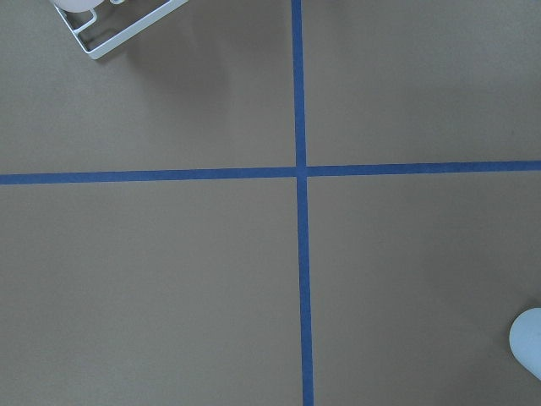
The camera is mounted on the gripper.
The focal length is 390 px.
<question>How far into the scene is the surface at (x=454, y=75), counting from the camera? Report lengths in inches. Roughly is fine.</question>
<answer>I'd estimate 15 in.</answer>
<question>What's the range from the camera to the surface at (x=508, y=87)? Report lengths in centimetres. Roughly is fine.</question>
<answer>That's 38 cm.</answer>
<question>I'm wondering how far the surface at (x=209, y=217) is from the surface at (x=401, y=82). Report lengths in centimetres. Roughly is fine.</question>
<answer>Close to 23 cm.</answer>
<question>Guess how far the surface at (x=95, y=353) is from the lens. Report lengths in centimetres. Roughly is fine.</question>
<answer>Estimated at 37 cm.</answer>
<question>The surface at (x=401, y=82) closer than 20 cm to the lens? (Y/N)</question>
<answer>N</answer>
